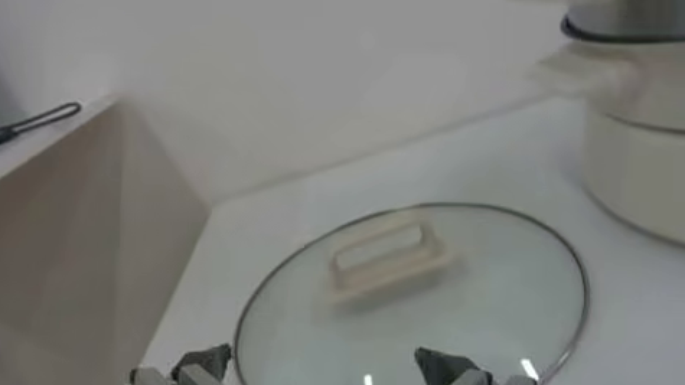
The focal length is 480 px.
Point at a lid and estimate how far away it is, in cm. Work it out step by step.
Position in the image: (450, 277)
Endpoints: (250, 301), (587, 301)
Size in the image = 587 − 250 = 337 px
Physical size ≈ 27.8 cm
Depth = focal length × physical size ÷ size in the image = 480 × 27.8 ÷ 337 = 39.6 cm
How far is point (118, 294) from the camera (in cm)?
82.0
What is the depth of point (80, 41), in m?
0.626
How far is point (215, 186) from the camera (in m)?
0.718
